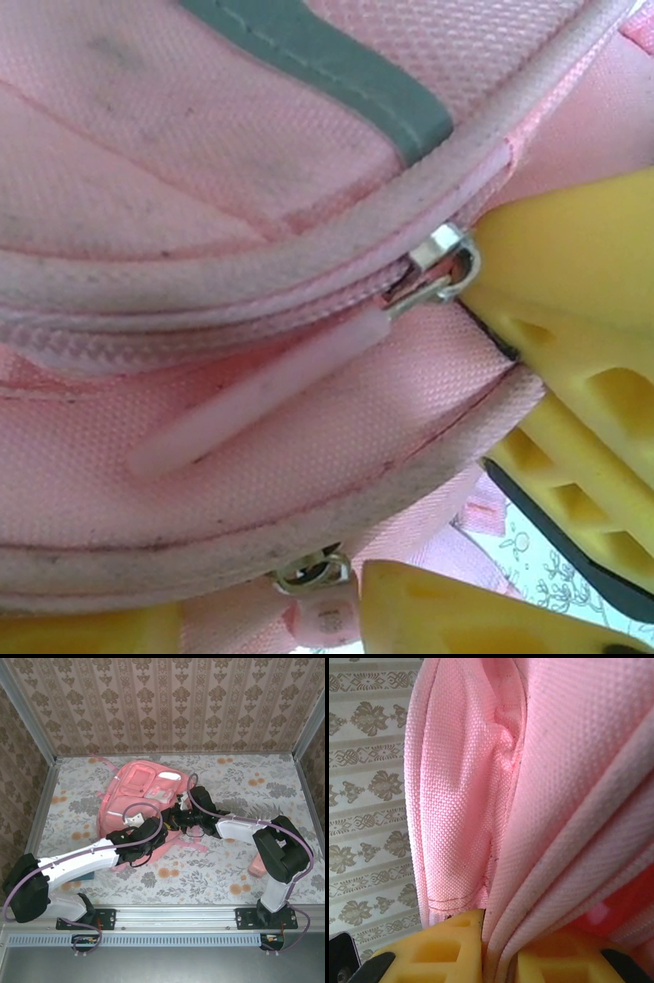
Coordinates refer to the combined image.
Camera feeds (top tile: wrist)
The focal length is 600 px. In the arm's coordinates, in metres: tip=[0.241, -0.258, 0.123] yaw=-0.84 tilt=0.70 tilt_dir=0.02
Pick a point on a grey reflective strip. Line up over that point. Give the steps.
Grey reflective strip: at (330, 62)
Spot straight below the gripper: (269, 586)
Gap right in the image ≈ -0.006 m (measured in the arm's xy plane; from this camera angle, the point appears right of the landing spot)
Gap up in the image ≈ 0.070 m
Image right, in the arm's axes = (cos(yaw), sin(yaw)) = (cos(-0.84), sin(-0.84)) = (0.667, -0.745)
Image up, in the arm's axes = (-sin(yaw), cos(yaw)) = (0.745, 0.667)
Move = gap right · image right + gap up · image up = -0.006 · (0.667, -0.745) + 0.070 · (0.745, 0.667) = (0.048, 0.051) m
New position = tip + move = (0.241, -0.258) + (0.048, 0.051) = (0.289, -0.207) m
Distance to move = √(0.048² + 0.051²) = 0.070 m
Lined up before moving (within 0.02 m)? 0.070 ≥ 0.02, so no
